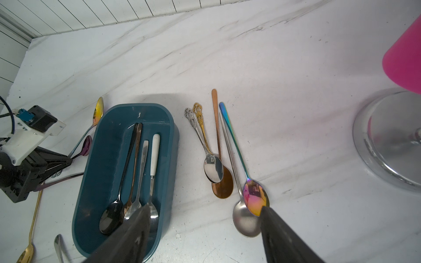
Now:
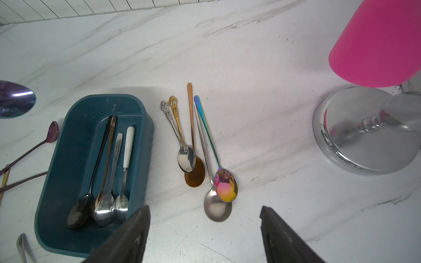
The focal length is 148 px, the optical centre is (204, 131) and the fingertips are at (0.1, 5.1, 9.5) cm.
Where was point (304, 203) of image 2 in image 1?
[345, 221]
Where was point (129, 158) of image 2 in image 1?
[155, 166]
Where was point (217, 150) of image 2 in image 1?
[245, 160]
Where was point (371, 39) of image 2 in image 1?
out of view
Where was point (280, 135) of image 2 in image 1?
[315, 144]
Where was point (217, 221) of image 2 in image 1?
[248, 235]
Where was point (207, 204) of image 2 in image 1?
[237, 217]
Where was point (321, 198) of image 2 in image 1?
[365, 216]
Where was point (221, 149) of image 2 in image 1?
[249, 158]
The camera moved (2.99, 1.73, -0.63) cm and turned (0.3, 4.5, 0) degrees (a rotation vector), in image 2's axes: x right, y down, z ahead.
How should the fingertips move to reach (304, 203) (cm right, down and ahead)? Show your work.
Same point in image 1: (345, 221)
Lens distortion: small
Corrected for the turn = (345, 221) rotated by (-0.3, -4.5, 0) degrees = (325, 216)
Shift in x = 325 - 304 = 21 px
Pixels from centre = 325 - 204 = 121 px
Depth = (focal length × move right - pixels from centre × move ahead) / shift = (148 × 2.99 - 121 × (-0.63)) / 21 = (442.52 - (-76.23)) / 21 = 518.75 / 21 = 24.7 cm
Right of the camera ≈ 16.8 cm
Down from the camera ≈ 11.4 cm
From the fingertips = (right, down, depth) - fingertips = (16.8, 11.4, 24.7) - (0.1, 5.1, 9.5) = (16.7, 6.3, 15.2) cm
Between the fingers? no
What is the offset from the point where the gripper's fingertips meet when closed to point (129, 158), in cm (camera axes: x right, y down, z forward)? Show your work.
Same point in image 1: (155, 166)
Lens distortion: small
Corrected for the turn = (155, 166) rotated by (-0.3, -4.5, 0) degrees = (142, 168)
Shift in x = 142 - 129 = 13 px
Pixels from centre = 142 - 204 = -62 px
Depth = (focal length × move right - pixels from centre × move ahead) / shift = (148 × 2.99 - (-62) × (-0.63)) / 13 = (442.52 - 39.06) / 13 = 403.46 / 13 = 31.0 cm
Right of the camera ≈ -15.8 cm
Down from the camera ≈ 5.3 cm
From the fingertips = (right, down, depth) - fingertips = (-15.8, 5.3, 31.0) - (0.1, 5.1, 9.5) = (-15.9, 0.2, 21.5) cm
Between the fingers? no
